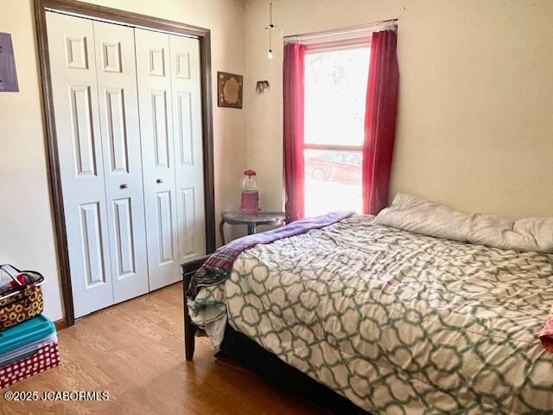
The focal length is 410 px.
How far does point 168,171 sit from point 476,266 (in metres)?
2.35

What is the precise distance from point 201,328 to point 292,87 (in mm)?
2074

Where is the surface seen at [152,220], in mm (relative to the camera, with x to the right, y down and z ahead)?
(-992, 107, 3240)

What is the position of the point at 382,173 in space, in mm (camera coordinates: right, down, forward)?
(777, -251, 2975)

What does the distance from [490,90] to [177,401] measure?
255 cm

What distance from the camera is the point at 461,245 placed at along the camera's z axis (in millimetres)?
2414

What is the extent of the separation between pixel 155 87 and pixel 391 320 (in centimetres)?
247

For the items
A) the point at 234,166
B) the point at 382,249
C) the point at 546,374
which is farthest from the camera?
the point at 234,166

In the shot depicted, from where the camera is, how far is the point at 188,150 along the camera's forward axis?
3.45 metres

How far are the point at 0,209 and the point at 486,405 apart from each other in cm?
261

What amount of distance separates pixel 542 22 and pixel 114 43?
106 inches

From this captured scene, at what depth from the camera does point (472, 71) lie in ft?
8.50

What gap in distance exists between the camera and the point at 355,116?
3178 millimetres

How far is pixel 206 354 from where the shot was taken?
8.05ft

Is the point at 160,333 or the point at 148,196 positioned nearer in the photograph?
the point at 160,333

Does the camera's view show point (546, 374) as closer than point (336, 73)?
Yes

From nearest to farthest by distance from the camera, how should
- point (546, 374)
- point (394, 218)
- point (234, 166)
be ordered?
point (546, 374) → point (394, 218) → point (234, 166)

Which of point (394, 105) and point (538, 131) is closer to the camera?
point (538, 131)

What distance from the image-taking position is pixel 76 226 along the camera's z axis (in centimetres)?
276

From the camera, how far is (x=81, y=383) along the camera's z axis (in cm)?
217

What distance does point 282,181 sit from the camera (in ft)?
12.0

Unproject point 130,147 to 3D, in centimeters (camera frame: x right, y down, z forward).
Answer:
(-109, -44, 300)

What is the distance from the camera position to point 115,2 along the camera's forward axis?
2.75m
